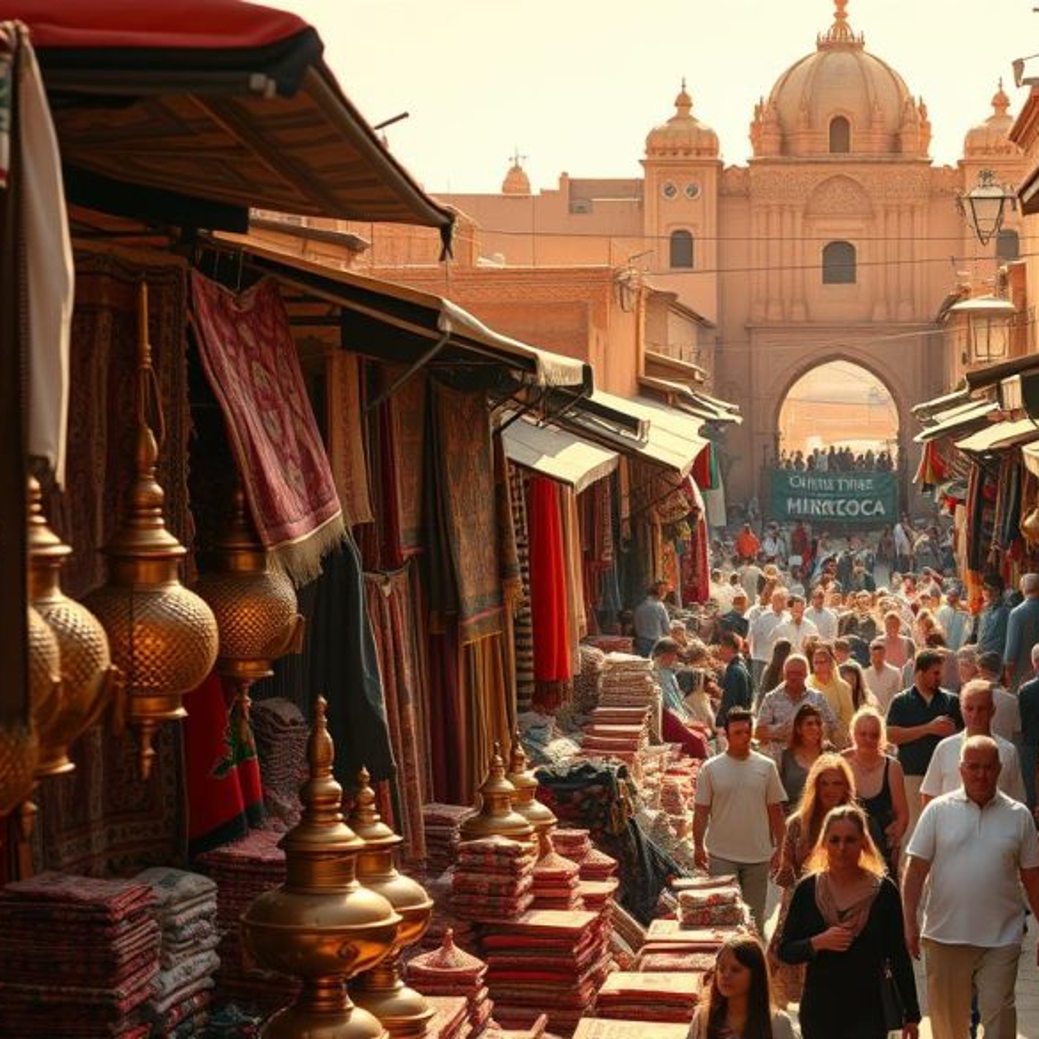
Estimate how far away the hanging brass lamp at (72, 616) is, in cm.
304.9
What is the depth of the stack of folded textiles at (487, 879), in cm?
709.8
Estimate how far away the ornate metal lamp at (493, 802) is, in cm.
735.9
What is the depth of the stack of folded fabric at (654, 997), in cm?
691.4
